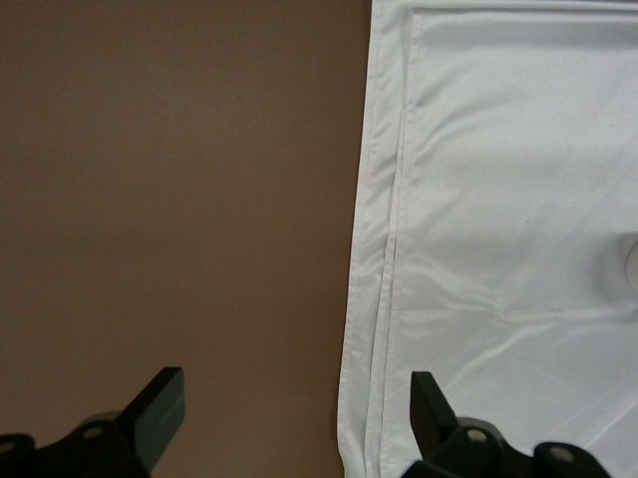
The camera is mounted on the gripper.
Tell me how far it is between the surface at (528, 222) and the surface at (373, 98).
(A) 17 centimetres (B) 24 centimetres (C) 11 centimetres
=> (B)
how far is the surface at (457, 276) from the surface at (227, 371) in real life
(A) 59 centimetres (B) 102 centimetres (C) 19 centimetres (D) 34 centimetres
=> (D)
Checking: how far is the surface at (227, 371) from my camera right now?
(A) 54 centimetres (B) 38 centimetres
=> (A)
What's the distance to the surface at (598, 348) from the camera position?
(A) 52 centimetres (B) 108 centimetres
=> (A)
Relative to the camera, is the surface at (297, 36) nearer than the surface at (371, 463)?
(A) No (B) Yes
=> (B)
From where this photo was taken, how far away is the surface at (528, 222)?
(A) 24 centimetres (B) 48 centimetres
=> (B)
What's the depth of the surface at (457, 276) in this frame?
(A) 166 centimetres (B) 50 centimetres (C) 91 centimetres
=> (B)
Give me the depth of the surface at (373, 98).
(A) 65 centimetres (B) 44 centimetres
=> (B)
